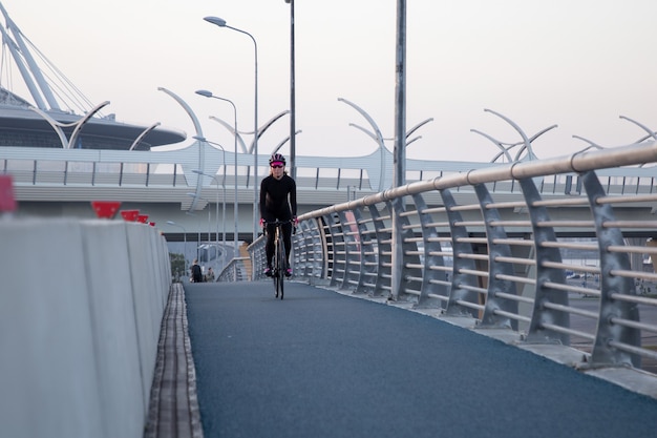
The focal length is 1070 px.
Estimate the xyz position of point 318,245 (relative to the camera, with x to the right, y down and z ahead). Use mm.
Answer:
(-184, 484, 19828)

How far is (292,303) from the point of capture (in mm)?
13398

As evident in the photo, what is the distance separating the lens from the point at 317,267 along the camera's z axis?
20062 millimetres

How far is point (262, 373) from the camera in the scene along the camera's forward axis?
6668 mm

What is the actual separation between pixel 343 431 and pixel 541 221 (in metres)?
3.25

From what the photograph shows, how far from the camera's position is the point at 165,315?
11.1 meters

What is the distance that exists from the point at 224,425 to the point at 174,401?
0.60 meters

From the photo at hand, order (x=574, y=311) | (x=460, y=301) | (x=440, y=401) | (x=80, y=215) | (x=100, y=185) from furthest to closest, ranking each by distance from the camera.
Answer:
(x=100, y=185), (x=460, y=301), (x=574, y=311), (x=440, y=401), (x=80, y=215)

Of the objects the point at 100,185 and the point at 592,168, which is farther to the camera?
the point at 100,185

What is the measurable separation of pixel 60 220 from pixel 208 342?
5968 millimetres

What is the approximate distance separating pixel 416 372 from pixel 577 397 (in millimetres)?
1276

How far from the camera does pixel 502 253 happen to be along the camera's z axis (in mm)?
8898

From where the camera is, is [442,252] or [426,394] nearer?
[426,394]

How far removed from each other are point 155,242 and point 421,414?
21.6 ft

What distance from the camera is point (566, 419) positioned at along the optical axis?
5066mm

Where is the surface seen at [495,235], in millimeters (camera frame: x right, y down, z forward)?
(1383, 139, 8875)

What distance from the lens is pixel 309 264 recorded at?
21375mm

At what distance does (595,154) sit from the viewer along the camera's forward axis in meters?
6.05

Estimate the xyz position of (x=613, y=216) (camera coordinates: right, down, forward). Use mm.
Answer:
(1703, -13, 6422)

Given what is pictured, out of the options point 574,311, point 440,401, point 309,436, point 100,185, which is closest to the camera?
point 309,436

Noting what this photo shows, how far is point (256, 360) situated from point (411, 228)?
18.5 feet

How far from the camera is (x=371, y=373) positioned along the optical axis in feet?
21.8
